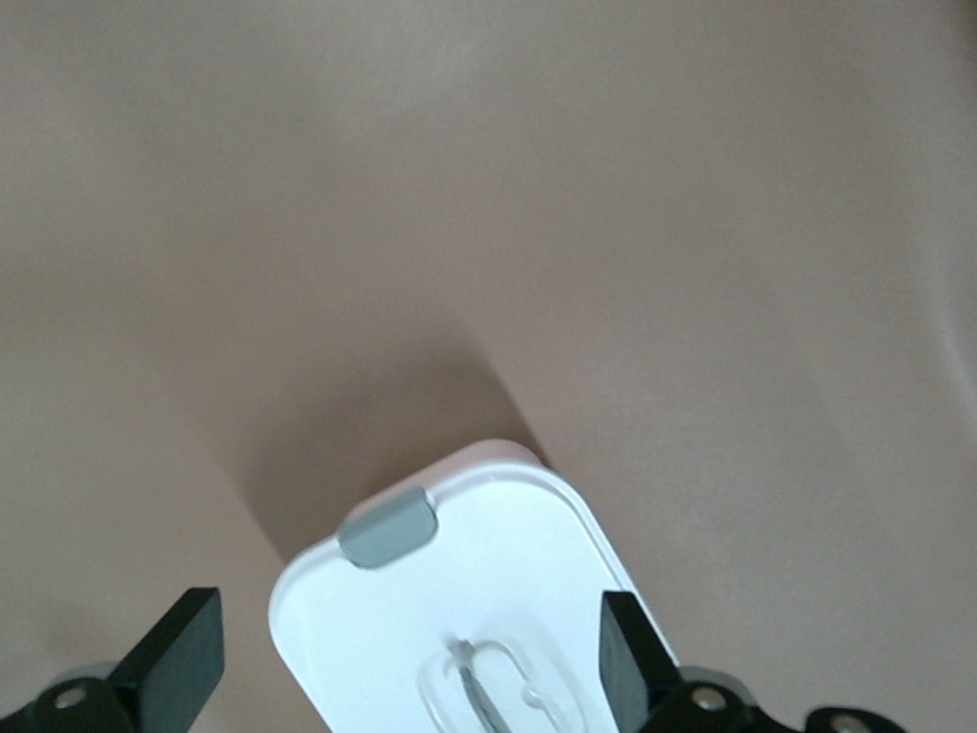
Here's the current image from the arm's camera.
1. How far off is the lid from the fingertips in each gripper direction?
Right by 0.0 centimetres; down by 12.9 centimetres; forward by 25.7 centimetres
